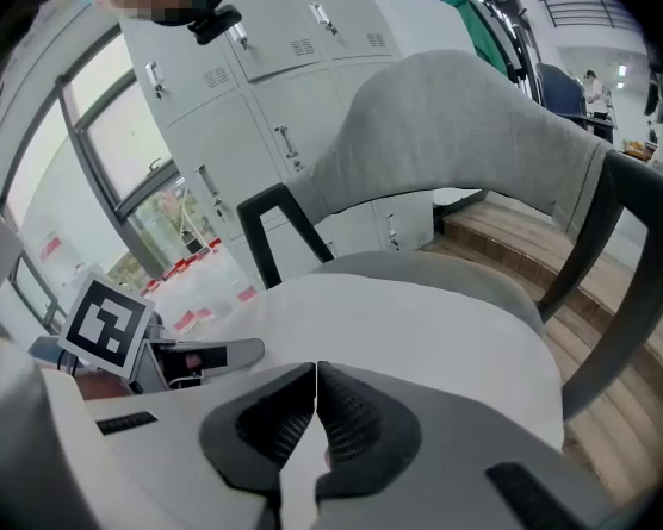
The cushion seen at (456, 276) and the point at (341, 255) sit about 541 mm from each other.
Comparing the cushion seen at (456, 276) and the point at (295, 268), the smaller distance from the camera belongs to the cushion seen at (456, 276).
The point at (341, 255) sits 775 mm from the camera.
